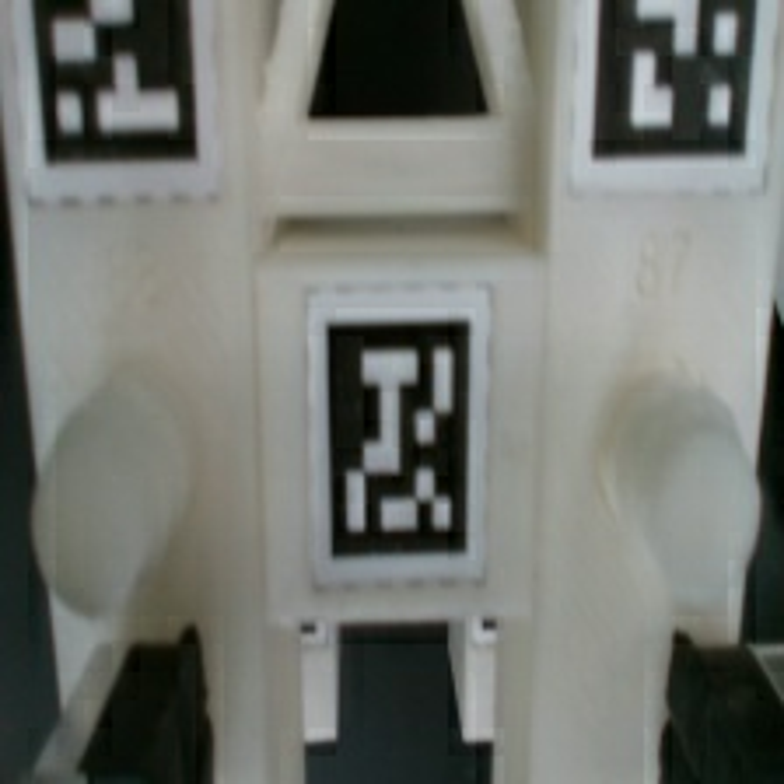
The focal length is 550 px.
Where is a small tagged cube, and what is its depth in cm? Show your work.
Location: (397, 376)
Opposite edges: (313, 435), (484, 435)
Apparent size = 484 - 313 = 171 px
True size ~ 2.5 cm
Depth = focal length * true size / apparent size = 550 * 2.5 / 171 = 8.0 cm
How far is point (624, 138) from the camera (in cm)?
7.3
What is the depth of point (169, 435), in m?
0.07
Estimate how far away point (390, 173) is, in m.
0.08
